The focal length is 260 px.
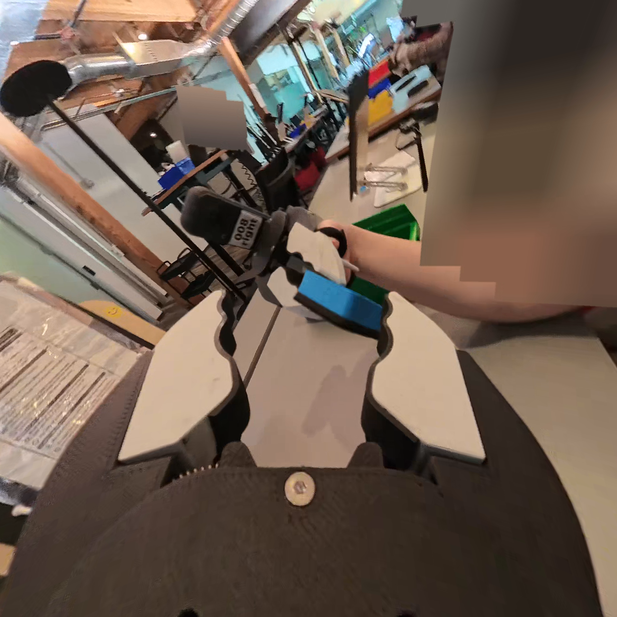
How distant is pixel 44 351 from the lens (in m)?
0.391

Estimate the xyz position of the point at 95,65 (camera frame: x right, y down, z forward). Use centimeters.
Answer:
(-259.6, -296.8, 316.1)

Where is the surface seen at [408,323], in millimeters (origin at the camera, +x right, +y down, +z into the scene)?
(39, 6, 102)

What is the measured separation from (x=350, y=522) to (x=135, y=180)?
637.7cm

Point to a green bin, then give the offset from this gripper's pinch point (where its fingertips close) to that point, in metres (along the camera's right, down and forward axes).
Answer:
(390, 223), offset (0.195, -0.191, 0.465)

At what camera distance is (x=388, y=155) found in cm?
129.0

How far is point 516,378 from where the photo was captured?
31.6 cm

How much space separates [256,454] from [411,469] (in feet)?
1.488

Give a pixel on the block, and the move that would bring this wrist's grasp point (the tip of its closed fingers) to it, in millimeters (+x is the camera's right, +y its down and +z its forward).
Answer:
[340,305], offset (19, 7, 3)

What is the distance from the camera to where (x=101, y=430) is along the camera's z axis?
63mm

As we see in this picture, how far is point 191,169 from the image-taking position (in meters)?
2.241

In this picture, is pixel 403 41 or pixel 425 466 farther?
pixel 403 41

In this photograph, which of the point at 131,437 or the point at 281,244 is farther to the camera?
the point at 281,244

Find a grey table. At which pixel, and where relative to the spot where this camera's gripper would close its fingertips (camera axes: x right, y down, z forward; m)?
(300, 384), offset (-0.014, 0.157, 0.363)

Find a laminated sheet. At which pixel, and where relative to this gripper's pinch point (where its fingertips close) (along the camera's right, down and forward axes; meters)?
[43,377], offset (-0.387, 0.109, 0.235)

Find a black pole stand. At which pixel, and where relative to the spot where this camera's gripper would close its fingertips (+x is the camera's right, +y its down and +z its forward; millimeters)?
(133,187), offset (-1173, -807, 1596)

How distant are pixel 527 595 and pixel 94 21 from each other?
229.90 inches

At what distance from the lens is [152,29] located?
14.505 ft

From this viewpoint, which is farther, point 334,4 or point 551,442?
point 334,4

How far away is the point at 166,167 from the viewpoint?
86.76 inches

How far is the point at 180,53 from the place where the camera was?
14.210 feet

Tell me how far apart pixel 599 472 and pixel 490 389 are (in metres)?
0.288
